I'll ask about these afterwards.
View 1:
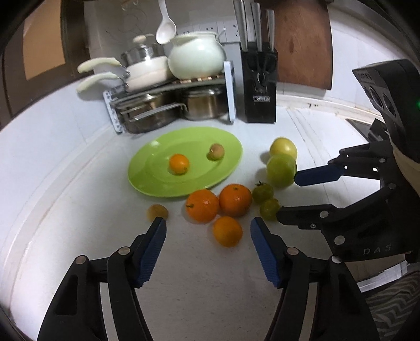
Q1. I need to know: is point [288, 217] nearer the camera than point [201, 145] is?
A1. yep

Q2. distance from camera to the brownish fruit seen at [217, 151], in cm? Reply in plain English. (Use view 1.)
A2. In camera coordinates, the brownish fruit seen at [217, 151] has a depth of 27.8 cm.

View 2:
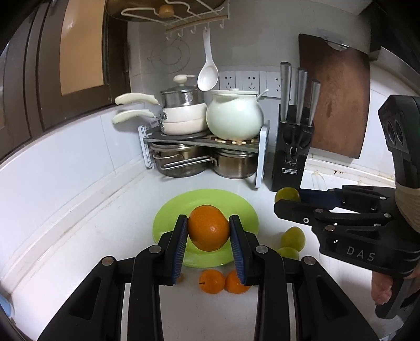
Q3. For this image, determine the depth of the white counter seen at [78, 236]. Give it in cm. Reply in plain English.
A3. As far as I can tell, the white counter seen at [78, 236] is 29.4 cm from the camera.

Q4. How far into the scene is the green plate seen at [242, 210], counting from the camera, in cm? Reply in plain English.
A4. The distance from the camera to the green plate seen at [242, 210] is 35.5 cm.

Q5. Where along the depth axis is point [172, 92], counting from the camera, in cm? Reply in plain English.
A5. Relative to the camera, point [172, 92] sits at a depth of 42.2 cm.

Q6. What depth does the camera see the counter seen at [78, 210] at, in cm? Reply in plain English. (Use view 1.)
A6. Measured from the camera, the counter seen at [78, 210] is 24.3 cm away.

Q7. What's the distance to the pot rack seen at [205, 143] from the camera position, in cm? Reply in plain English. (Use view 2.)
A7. The distance between the lens and the pot rack seen at [205, 143] is 41.9 cm.

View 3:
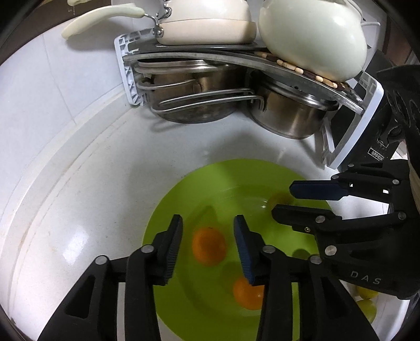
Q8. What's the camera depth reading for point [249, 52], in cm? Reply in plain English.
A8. The z-distance from the camera to point [249, 52] is 16.4 cm.

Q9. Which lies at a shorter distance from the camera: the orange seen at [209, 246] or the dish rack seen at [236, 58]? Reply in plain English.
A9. Depth-wise, of the orange seen at [209, 246] and the dish rack seen at [236, 58], the nearer is the orange.

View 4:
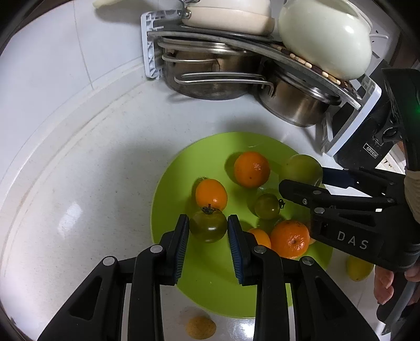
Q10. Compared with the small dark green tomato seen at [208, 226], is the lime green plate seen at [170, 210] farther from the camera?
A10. yep

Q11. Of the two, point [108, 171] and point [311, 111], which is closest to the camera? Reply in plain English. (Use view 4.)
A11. Weighing point [108, 171] against point [311, 111] for camera distance, the nearer is point [108, 171].

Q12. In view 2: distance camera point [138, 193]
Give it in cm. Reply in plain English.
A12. The range from the camera to point [138, 193] is 45.2 cm.

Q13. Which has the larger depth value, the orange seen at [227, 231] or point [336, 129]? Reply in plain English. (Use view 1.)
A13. Looking at the orange seen at [227, 231] and point [336, 129], the one further back is point [336, 129].

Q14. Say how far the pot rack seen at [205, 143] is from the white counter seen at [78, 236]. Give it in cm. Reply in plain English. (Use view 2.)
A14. Going straight from the pot rack seen at [205, 143] to the white counter seen at [78, 236] covers 42.2 cm.

